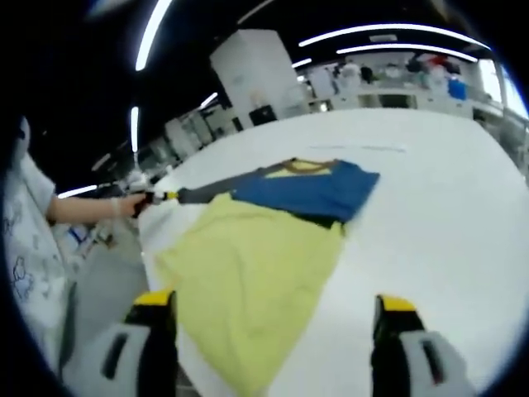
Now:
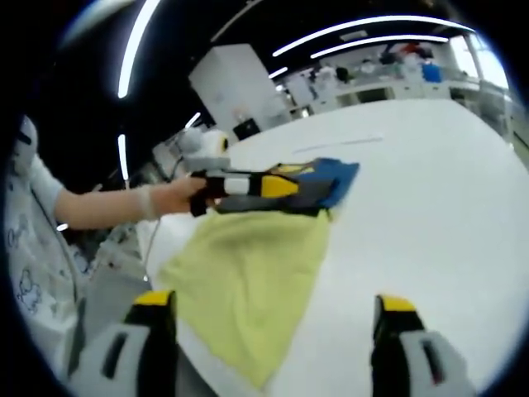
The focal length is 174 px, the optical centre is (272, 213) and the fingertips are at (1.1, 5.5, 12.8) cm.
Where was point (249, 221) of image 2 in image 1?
[256, 218]
